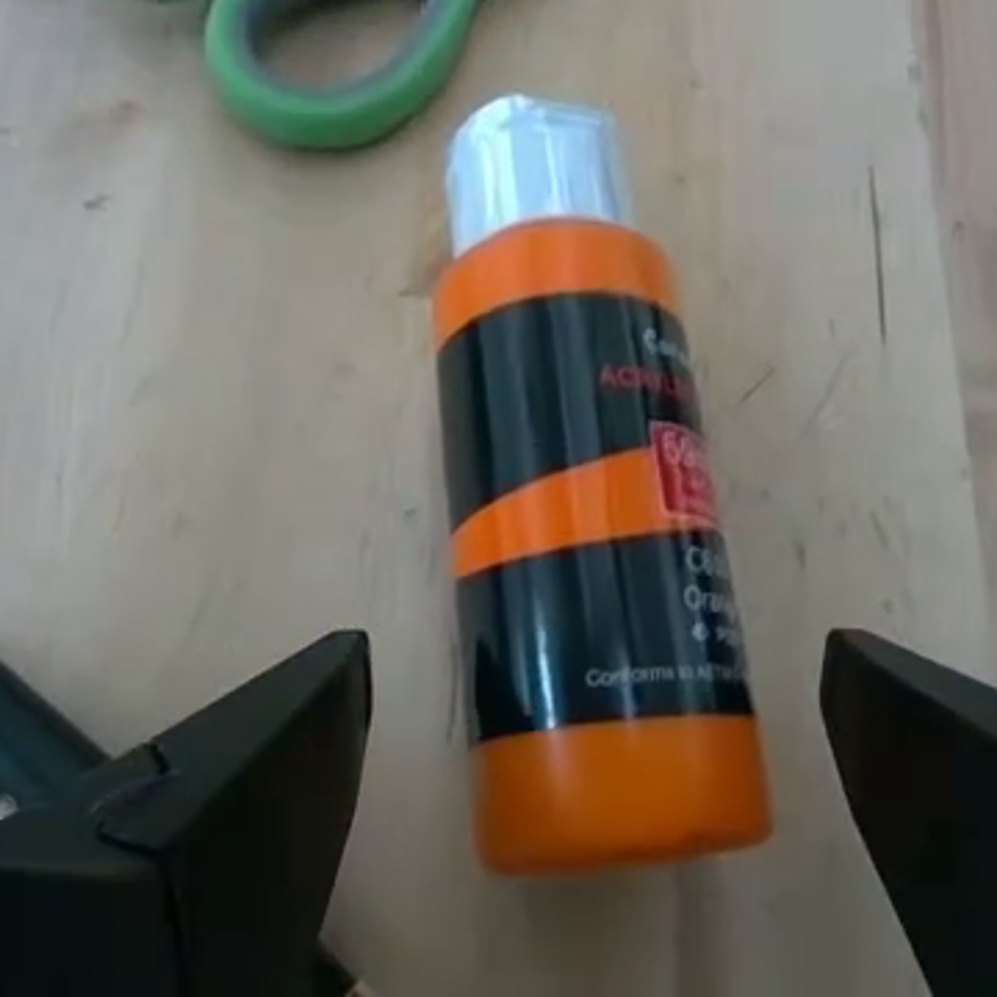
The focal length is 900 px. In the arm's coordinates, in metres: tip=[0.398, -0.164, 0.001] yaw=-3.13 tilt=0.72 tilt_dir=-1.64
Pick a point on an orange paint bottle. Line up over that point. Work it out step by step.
Orange paint bottle: at (594, 555)
Spot straight below the gripper: (602, 662)
Offset right in the picture ≈ -0.004 m
Offset up in the picture ≈ 0.008 m
Picture right, in the arm's axes = (cos(yaw), sin(yaw)) = (cos(-3.13), sin(-3.13)) = (-1.000, -0.012)
Picture up, in the arm's axes = (-sin(yaw), cos(yaw)) = (0.012, -1.000)
Move = offset right × picture right + offset up × picture up = -0.004 × (-1.000, -0.012) + 0.008 × (0.012, -1.000) = (0.004, -0.008) m
Goal = tip + move = (0.398, -0.164) + (0.004, -0.008) = (0.402, -0.172) m
Distance to move = √(0.004² + (-0.008)²) = 0.009 m
Lined up before moving (within 0.02 m)? 0.009 < 0.02, so yes
